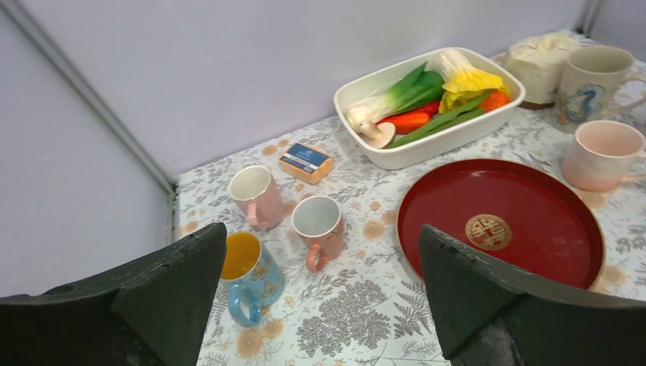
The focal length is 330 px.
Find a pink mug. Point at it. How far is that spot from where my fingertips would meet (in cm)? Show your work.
Where the fingertips would meet: at (319, 228), depth: about 14.9 cm
Pink mug: at (254, 203), depth: about 57.1 cm
Forward = object depth - fingertip depth = 57.1 - 14.9 = 42.2 cm
Right of the fingertips: about -11.9 cm
Down from the fingertips: about 1.1 cm
Straight-line distance = sqrt(forward^2 + right^2 + down^2) = sqrt(42.2^2 + (-11.9)^2 + 1.1^2) = 43.9 cm
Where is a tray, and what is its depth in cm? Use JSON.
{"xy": [492, 201], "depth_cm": 58.2}
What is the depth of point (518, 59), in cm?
65.9
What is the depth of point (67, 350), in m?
0.06
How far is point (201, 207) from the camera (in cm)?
73.9
